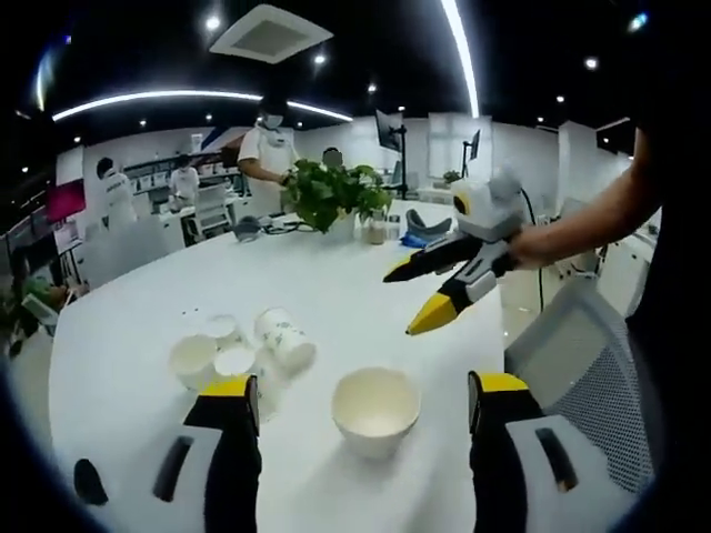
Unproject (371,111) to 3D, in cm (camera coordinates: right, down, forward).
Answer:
(28.3, -404.4, 521.0)

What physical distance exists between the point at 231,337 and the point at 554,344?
0.45 metres

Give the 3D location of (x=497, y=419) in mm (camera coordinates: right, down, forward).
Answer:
(50, 56, 61)

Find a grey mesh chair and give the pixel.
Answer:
[583,372]

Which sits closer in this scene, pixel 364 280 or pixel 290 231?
pixel 364 280

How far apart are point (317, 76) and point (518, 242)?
15.248 feet

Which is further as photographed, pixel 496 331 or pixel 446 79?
pixel 446 79

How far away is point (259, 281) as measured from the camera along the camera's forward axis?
581mm

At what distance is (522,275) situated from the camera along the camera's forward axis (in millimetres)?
2396

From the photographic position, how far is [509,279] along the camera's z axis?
2.35 metres

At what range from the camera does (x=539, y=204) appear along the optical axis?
3464 millimetres

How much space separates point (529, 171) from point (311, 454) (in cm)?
610.0

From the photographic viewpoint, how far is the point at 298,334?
1.019 ft

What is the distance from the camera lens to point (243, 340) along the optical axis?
0.28 m

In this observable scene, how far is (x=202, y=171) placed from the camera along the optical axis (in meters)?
4.09

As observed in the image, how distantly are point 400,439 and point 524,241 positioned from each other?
0.771 ft

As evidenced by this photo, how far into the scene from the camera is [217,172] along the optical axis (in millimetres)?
4437

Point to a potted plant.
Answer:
[331,194]

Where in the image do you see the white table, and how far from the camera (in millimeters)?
[367, 300], 500 millimeters

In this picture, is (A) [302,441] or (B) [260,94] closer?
(A) [302,441]

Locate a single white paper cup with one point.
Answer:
(376, 409)
